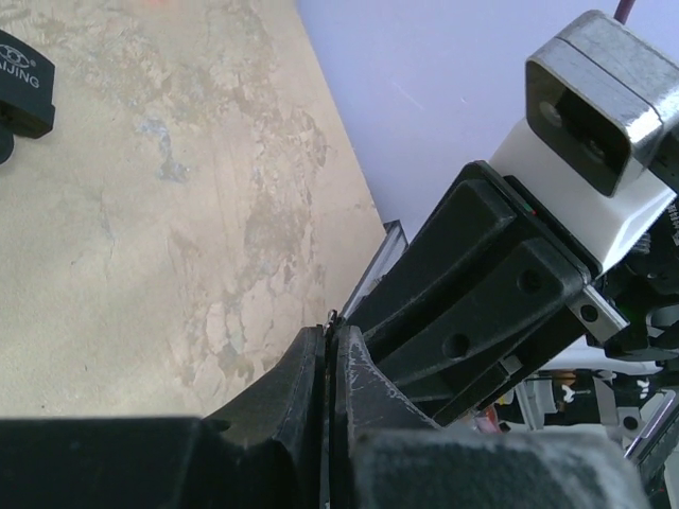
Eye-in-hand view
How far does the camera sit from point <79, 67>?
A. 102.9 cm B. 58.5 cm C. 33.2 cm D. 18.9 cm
C
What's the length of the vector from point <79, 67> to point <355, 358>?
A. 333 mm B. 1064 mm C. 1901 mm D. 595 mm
A
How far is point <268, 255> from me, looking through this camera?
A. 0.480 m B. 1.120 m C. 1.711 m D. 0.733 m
A
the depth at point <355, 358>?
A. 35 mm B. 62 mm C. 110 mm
C
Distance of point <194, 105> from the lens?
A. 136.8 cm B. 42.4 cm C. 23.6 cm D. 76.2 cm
B
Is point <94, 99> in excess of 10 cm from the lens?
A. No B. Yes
B
